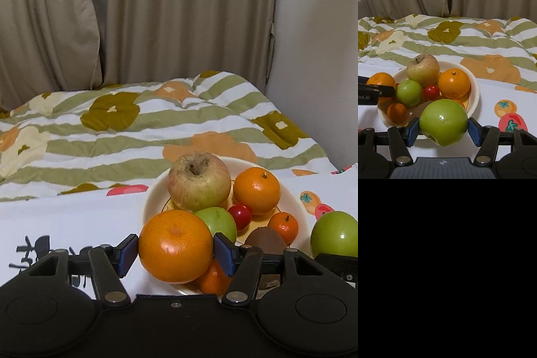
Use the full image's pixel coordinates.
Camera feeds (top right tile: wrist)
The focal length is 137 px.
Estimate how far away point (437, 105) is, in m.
0.13
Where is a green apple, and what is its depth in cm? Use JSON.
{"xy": [443, 122], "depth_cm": 11.7}
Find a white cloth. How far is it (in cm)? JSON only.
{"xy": [523, 114], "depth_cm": 22.8}
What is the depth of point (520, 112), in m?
0.23
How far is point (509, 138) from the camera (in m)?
0.09
